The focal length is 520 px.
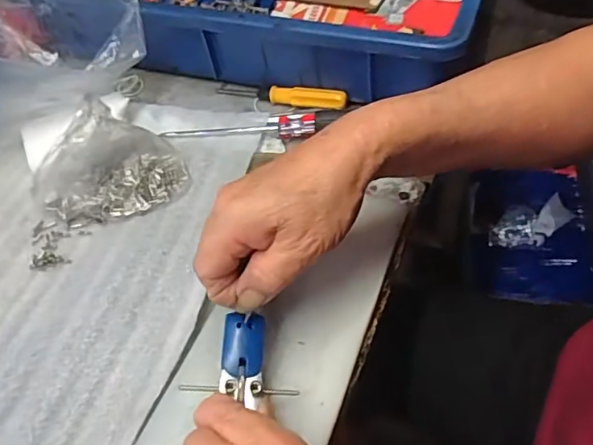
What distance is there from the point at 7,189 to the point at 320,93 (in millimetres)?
260

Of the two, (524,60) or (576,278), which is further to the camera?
(576,278)

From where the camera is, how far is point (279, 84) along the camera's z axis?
1.515 ft

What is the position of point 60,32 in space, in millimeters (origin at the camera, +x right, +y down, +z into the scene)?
(-220, -177, 502)

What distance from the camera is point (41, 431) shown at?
29.3 cm

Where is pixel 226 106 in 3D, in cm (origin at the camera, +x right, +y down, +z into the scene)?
(-6.2, -10.3, 47.0)

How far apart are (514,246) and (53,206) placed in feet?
3.115

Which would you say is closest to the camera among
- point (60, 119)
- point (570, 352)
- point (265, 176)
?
point (265, 176)

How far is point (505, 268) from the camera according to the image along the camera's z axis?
1.067 meters

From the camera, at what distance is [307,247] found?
250 mm

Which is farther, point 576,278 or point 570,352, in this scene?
point 576,278

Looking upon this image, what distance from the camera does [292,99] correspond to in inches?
17.90

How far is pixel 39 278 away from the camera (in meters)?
0.364

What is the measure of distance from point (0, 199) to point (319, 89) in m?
0.267

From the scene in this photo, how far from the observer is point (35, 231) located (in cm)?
39.3

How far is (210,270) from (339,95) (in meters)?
0.232

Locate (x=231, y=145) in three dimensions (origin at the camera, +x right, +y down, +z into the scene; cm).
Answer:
(-5.2, -6.2, 42.6)

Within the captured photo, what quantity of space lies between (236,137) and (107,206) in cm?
11.3

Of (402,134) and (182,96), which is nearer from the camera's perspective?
(402,134)

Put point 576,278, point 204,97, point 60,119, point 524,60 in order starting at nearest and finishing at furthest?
1. point 524,60
2. point 60,119
3. point 204,97
4. point 576,278

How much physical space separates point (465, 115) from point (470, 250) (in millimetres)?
868

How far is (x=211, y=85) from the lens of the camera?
0.498 metres

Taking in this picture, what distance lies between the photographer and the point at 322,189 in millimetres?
249
